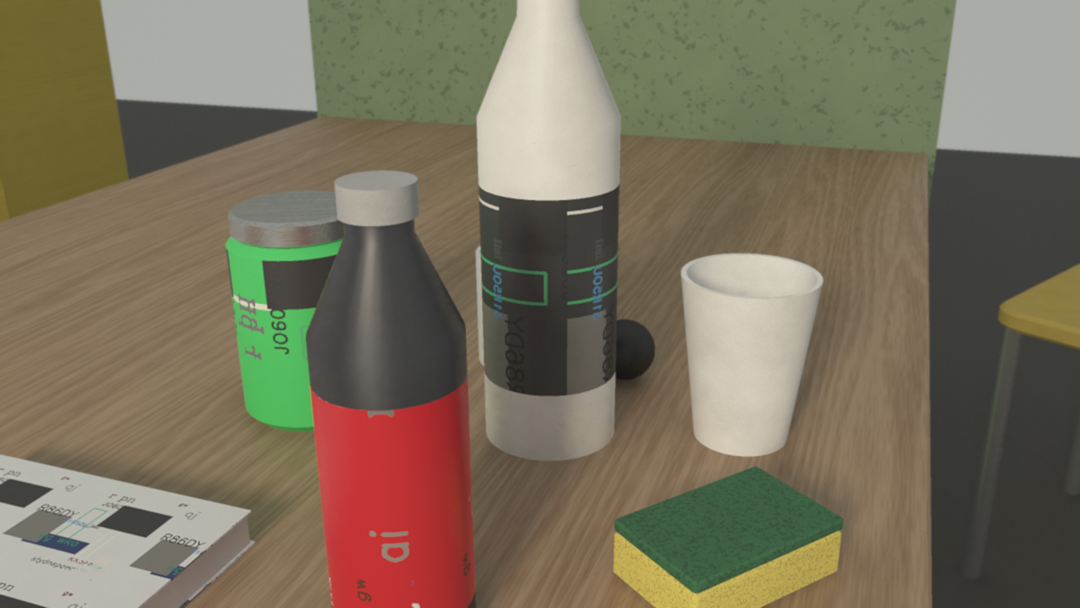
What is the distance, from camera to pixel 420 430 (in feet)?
1.219

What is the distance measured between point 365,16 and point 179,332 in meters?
0.875

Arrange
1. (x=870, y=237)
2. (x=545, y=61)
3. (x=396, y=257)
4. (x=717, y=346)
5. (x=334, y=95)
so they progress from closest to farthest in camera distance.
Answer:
(x=396, y=257) < (x=545, y=61) < (x=717, y=346) < (x=870, y=237) < (x=334, y=95)

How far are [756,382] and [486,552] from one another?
6.80 inches

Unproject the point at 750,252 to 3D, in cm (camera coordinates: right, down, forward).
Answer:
(19.1, -4.7, 90.9)

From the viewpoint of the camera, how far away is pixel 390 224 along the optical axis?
0.357 m

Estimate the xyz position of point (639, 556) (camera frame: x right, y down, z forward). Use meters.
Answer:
(0.044, 0.111, 0.439)

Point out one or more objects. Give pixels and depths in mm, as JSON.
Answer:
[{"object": "sponge", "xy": [727, 544], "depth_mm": 434}, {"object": "ball", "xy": [632, 349], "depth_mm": 636}]

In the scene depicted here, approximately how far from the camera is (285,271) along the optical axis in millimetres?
553

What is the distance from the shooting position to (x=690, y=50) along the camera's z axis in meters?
1.346

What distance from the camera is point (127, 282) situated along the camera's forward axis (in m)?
0.847

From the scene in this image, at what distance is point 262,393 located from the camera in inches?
23.05

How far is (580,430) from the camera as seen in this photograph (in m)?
0.558

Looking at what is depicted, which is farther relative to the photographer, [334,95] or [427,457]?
[334,95]

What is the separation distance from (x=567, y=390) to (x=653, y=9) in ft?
3.029

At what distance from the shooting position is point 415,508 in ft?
1.252

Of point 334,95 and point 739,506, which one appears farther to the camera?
point 334,95

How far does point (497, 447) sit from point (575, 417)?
5.2cm
